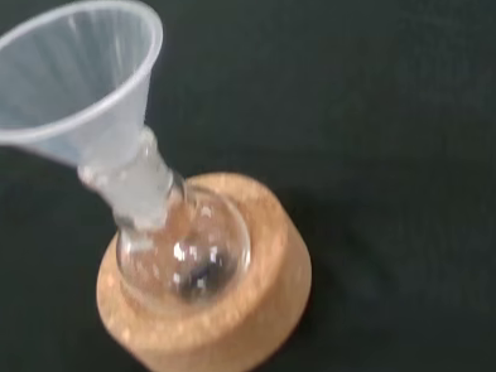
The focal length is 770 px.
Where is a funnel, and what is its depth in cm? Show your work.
Position in the image: (58, 87)
Edge pixels: (13, 29), (249, 253)
Apparent span = sqrt((249 - 13)^2 + (253 - 29)^2) = 325 px
Real span ≈ 10.8 cm
Distance from the camera = focal length * real span / apparent span = 770 * 10.8 / 325 = 25.6 cm
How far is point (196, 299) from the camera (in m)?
0.27
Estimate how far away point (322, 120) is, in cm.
36.2
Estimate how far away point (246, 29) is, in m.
0.43
